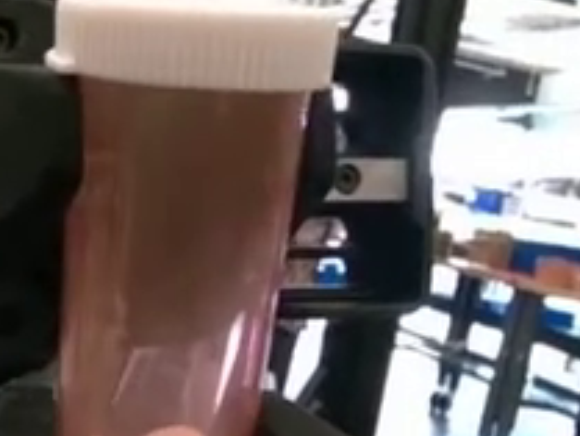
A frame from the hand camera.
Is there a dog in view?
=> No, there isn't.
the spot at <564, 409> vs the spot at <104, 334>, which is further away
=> the spot at <564, 409>
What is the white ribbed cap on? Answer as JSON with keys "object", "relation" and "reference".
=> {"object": "white ribbed cap", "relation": "on", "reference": "translucent pinkish bottle"}
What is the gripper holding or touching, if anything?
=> It appears to be holding a translucent pinkish bottle with a white cap.
